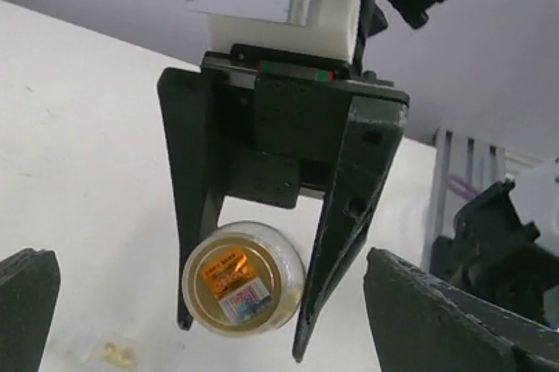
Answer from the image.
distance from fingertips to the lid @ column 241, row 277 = 0.058 m.
